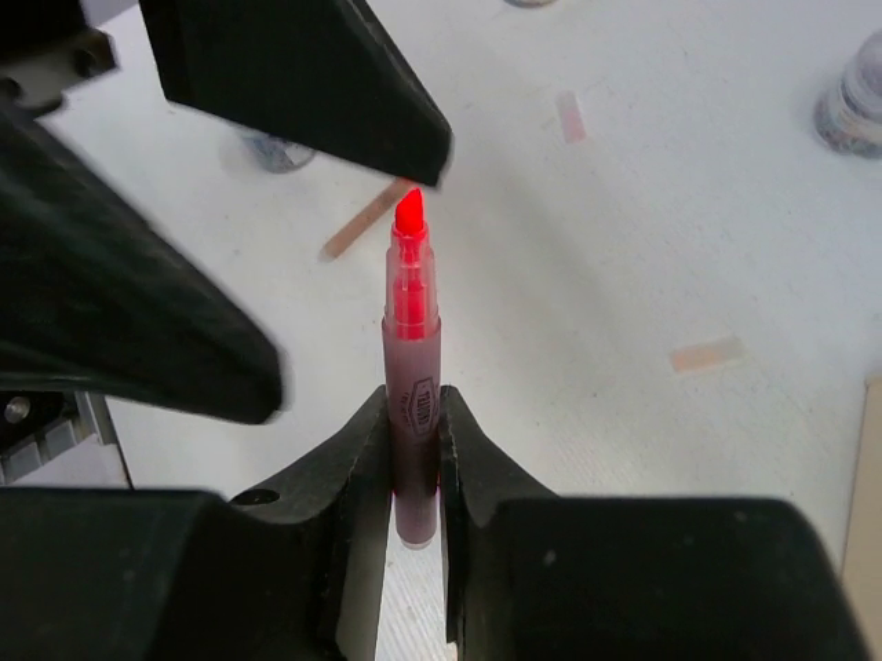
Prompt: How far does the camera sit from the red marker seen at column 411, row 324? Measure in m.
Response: 0.097 m or so.

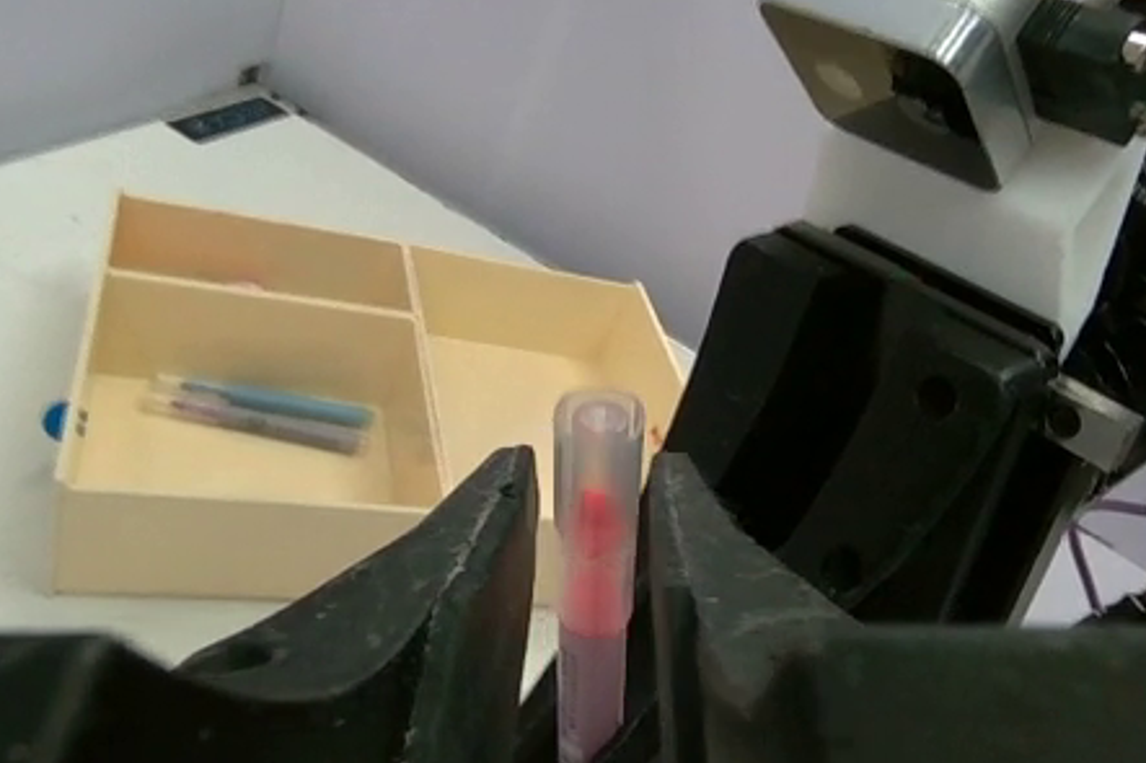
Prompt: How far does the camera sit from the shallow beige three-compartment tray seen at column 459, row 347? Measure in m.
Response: 0.688 m or so.

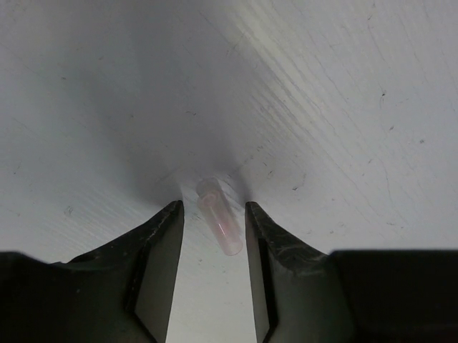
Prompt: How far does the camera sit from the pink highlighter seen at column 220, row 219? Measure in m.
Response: 0.157 m or so.

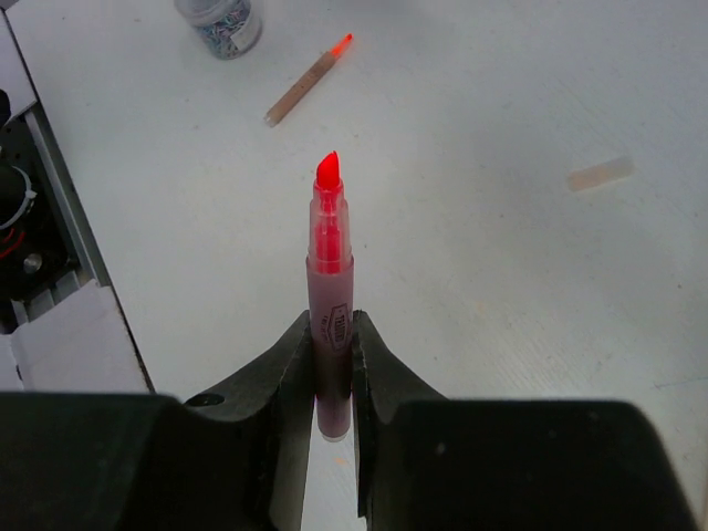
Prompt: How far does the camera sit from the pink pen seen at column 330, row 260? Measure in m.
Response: 0.097 m or so.

